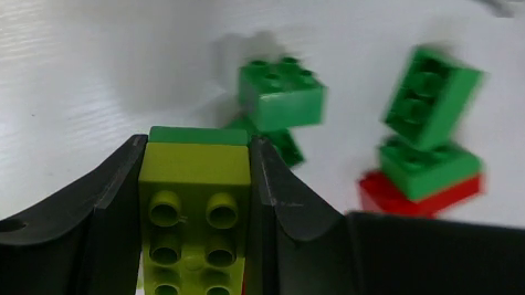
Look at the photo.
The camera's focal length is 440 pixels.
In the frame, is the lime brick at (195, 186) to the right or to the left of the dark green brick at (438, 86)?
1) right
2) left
2)
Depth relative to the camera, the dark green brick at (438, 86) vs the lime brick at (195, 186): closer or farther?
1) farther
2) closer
1)
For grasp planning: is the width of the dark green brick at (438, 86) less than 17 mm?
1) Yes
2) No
2)
